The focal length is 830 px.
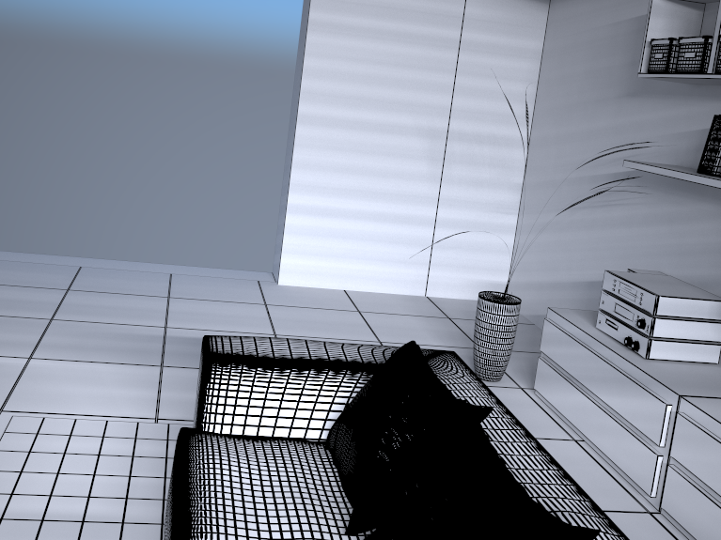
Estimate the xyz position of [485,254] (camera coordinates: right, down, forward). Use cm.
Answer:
(89, -12, 602)

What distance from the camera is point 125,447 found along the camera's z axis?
3.10 metres

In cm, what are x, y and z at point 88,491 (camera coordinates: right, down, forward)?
(-89, 72, 276)

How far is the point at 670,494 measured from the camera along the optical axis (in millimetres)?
3126

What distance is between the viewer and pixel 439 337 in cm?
505

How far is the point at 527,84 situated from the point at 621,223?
5.15 ft

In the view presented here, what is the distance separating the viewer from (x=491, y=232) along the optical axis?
599 cm

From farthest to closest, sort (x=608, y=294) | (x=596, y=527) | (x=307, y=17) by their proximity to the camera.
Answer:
(x=307, y=17), (x=608, y=294), (x=596, y=527)

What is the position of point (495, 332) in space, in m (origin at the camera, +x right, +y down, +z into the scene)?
(0.68, 0.31, 4.26)

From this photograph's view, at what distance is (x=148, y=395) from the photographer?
360 centimetres

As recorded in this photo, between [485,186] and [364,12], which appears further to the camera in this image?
[485,186]

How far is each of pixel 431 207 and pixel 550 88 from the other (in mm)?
1145

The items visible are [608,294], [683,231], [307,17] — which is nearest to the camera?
[608,294]

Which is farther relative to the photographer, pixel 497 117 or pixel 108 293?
pixel 497 117

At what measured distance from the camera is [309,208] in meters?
5.68

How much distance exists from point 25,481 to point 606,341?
241 cm

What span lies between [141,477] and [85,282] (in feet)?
8.40

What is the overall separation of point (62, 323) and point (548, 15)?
3785 mm

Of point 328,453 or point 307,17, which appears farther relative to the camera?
point 307,17

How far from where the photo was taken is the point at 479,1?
5.58 meters

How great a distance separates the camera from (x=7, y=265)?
533 cm

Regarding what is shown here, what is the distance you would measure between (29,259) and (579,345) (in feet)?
12.1

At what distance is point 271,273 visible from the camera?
608cm
